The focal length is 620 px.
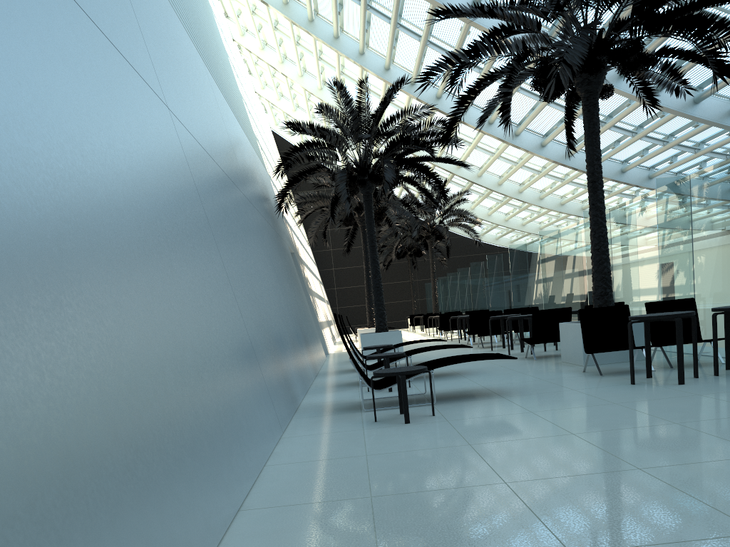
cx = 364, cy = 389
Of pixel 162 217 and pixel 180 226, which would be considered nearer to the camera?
pixel 162 217

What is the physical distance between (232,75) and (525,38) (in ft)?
31.6

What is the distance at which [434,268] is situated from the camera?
1116 inches

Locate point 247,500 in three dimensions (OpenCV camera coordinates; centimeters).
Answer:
(-75, 71, 397)

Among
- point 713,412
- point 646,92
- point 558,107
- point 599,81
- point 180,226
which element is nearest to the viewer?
point 180,226

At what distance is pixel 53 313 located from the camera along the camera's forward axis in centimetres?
223

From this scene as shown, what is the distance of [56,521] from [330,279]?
3852 cm

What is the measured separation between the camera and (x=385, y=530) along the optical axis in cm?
315

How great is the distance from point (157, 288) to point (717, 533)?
10.2ft

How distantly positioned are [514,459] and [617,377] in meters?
4.21

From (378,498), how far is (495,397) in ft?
12.6

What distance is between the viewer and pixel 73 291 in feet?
8.07

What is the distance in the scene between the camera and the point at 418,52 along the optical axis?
1805cm

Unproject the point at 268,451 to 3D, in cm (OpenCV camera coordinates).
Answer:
(-81, 53, 520)

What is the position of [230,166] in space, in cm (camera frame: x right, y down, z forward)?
(-204, -339, 945)

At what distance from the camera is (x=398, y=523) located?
3.25 m

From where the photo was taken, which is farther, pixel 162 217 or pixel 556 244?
pixel 556 244

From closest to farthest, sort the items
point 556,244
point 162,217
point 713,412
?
point 162,217, point 713,412, point 556,244

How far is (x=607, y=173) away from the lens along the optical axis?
20918mm

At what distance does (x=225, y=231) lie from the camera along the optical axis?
6.83 meters

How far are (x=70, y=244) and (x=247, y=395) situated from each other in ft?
8.63

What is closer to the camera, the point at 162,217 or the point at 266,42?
the point at 162,217

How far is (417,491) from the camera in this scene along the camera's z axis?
3.79 meters
